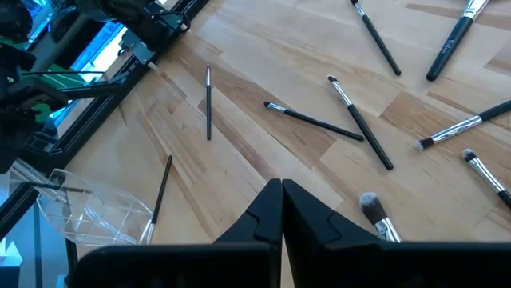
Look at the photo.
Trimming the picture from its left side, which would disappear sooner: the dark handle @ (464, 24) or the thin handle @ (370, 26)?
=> The thin handle.
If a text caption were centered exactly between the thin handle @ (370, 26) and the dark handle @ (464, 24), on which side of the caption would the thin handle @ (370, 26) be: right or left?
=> Left.
